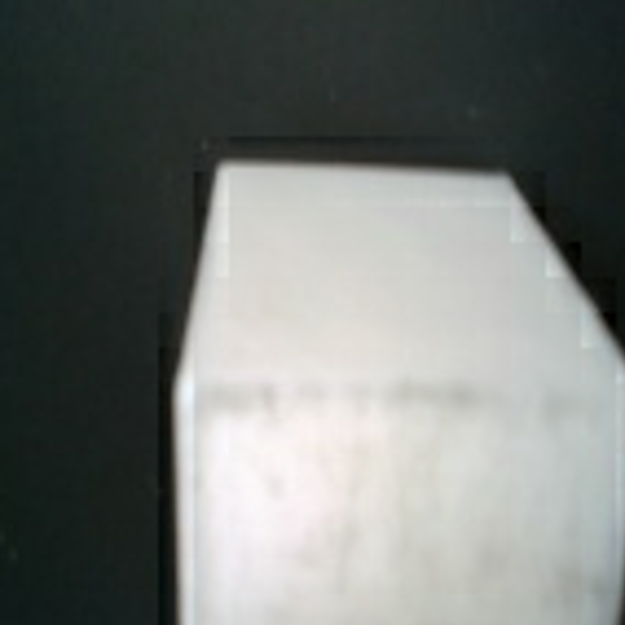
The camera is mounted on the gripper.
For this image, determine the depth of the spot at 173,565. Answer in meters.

Close to 0.098 meters.

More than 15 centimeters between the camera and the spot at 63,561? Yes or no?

No

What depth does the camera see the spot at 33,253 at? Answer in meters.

Approximately 0.095 meters.

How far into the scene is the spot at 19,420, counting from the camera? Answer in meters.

About 0.102 meters.

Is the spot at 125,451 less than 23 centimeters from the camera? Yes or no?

Yes

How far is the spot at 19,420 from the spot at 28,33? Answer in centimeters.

About 3.2 centimeters.

